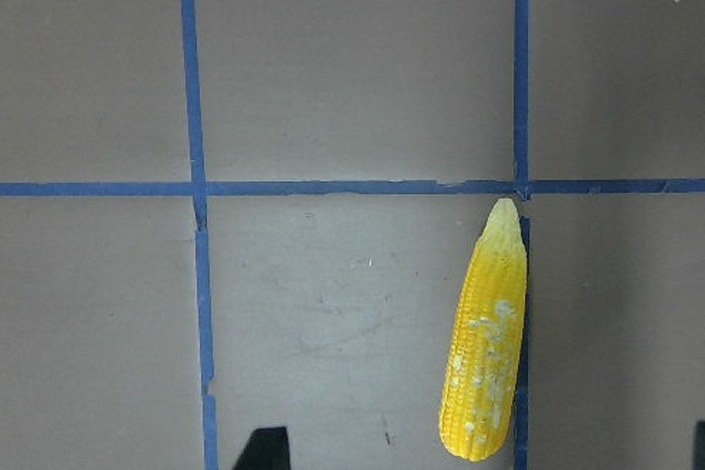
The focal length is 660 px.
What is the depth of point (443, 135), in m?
0.484
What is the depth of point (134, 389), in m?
0.515
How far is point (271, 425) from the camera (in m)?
0.515
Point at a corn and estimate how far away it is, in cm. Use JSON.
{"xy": [483, 363], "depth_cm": 45.5}
